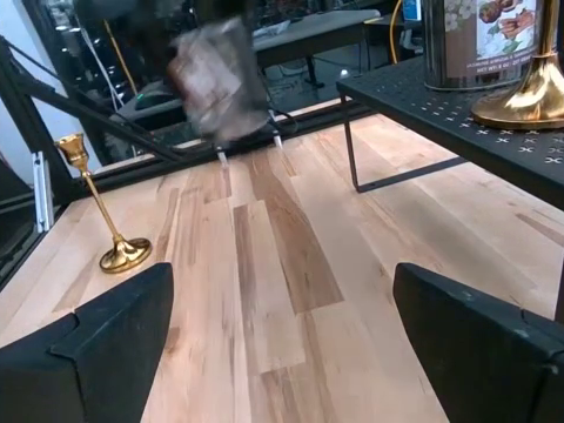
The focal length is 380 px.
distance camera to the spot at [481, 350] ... 3.0 in
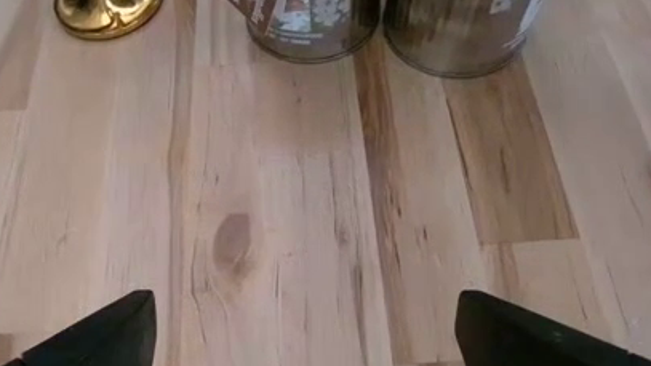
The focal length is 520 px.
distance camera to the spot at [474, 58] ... 10.7 in
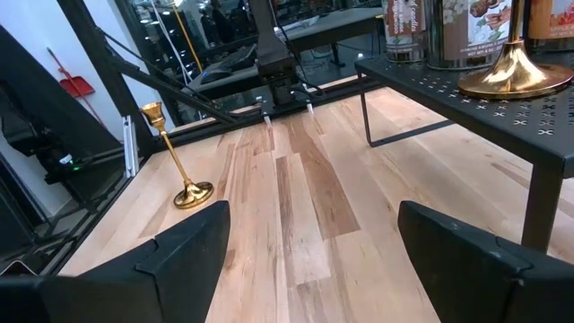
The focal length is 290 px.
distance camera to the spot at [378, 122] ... 21.4 in
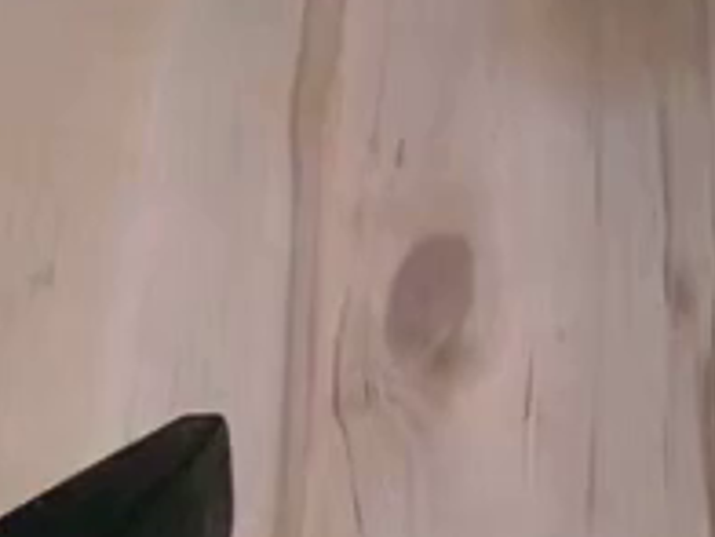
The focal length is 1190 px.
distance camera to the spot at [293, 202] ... 10.1 in
